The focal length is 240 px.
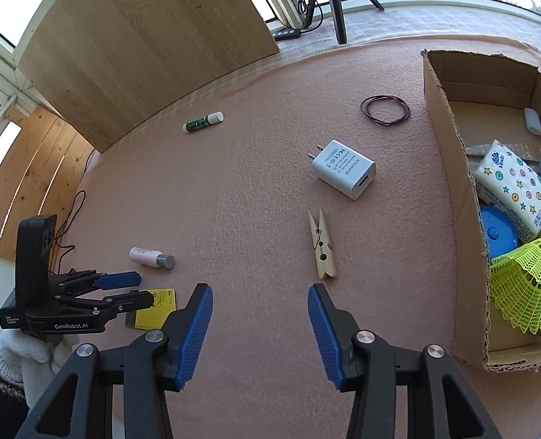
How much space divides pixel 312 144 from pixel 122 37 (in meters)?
0.437

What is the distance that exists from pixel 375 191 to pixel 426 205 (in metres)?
0.047

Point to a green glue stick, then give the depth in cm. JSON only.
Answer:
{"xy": [203, 122], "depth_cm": 33.9}

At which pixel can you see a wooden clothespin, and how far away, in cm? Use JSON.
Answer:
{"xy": [322, 243], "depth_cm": 19.3}

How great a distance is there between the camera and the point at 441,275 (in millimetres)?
148

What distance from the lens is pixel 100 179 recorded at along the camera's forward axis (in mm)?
483

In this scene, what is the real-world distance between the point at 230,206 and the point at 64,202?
593 millimetres

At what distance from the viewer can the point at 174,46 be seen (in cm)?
35.4

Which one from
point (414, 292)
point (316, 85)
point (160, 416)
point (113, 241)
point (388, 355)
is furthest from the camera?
point (113, 241)

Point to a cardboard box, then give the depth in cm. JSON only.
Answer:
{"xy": [453, 173], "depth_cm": 14.9}

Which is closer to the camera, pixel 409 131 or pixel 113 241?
pixel 409 131

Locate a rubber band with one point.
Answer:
(385, 110)

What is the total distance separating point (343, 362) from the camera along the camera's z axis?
0.220ft

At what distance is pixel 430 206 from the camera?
0.565 feet

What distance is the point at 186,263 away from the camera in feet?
0.839

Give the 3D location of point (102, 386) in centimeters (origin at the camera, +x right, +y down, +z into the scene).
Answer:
(-5.7, 5.7, 5.4)

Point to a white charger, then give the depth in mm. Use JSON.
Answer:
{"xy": [345, 168], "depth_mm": 194}

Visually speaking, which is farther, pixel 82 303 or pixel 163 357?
pixel 82 303

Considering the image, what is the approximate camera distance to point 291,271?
0.203 m

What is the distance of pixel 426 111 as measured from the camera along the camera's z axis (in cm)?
20.6

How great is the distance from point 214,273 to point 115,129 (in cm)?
52.0

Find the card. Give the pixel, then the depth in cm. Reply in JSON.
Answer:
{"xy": [157, 306], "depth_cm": 24.7}

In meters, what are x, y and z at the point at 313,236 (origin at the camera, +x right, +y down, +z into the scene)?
(0.035, 0.014, 0.196)
